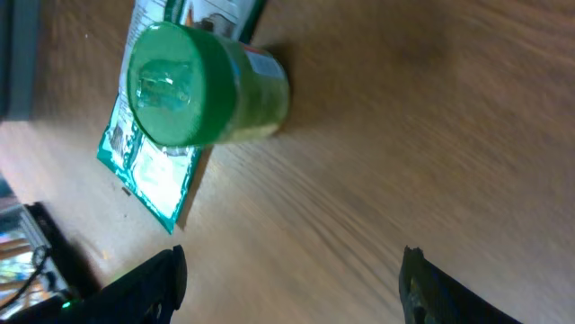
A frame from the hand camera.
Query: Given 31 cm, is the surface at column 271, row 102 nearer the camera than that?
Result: yes
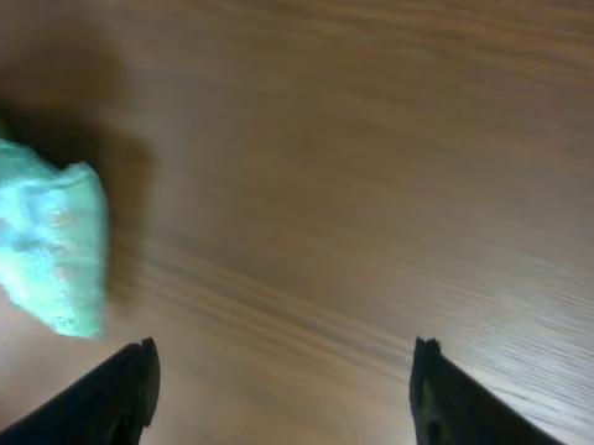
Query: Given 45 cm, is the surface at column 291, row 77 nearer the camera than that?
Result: yes
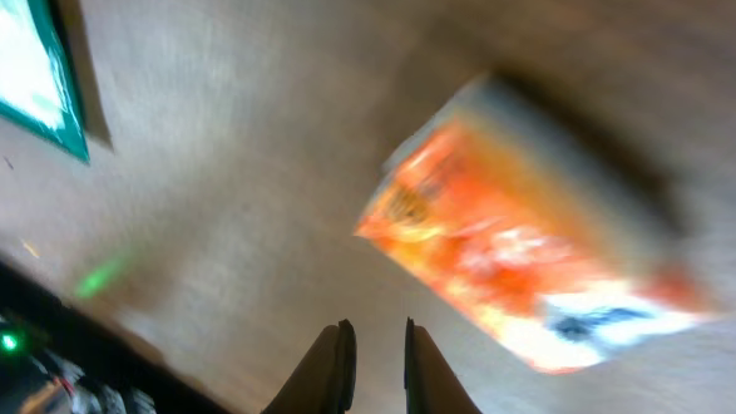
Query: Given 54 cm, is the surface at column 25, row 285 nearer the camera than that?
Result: yes
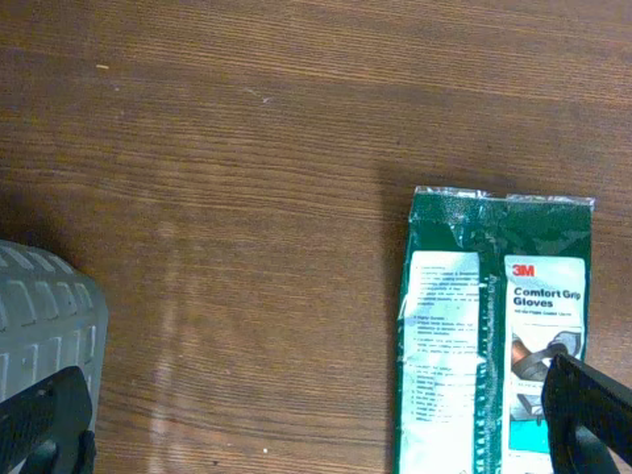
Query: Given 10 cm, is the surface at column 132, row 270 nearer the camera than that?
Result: no
